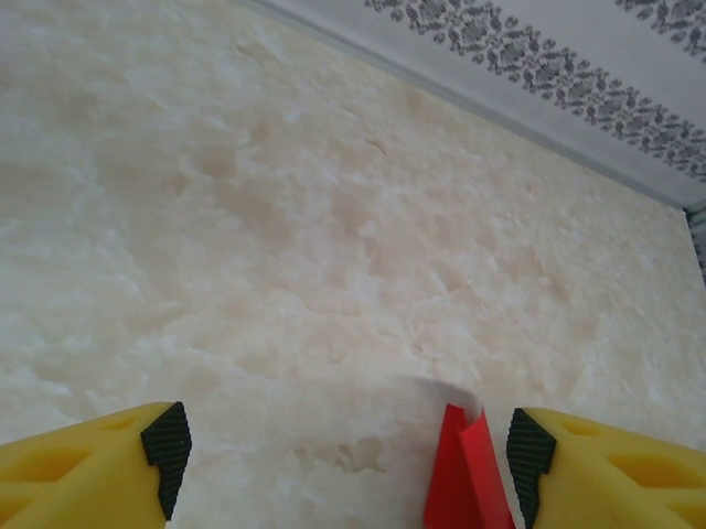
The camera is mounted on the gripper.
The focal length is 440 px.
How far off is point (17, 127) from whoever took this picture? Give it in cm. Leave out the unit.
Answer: 32.0
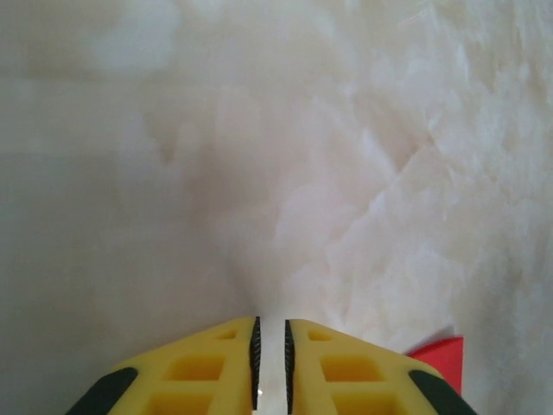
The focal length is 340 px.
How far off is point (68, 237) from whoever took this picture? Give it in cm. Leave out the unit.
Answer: 7.3
